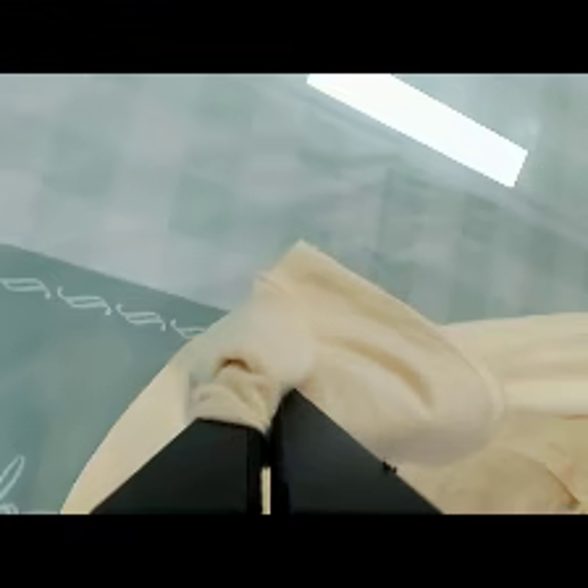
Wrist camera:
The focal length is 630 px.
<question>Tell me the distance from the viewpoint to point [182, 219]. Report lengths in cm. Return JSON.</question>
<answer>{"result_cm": 39.5}</answer>
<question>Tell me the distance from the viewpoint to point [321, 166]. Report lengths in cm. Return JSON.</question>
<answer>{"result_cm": 45.0}</answer>
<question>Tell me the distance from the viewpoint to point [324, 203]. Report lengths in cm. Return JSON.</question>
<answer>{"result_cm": 44.7}</answer>
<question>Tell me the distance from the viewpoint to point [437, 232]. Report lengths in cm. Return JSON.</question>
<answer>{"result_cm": 49.5}</answer>
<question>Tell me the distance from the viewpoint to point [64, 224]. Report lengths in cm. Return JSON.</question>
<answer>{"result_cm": 35.9}</answer>
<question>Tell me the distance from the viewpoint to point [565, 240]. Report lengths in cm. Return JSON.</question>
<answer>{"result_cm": 56.9}</answer>
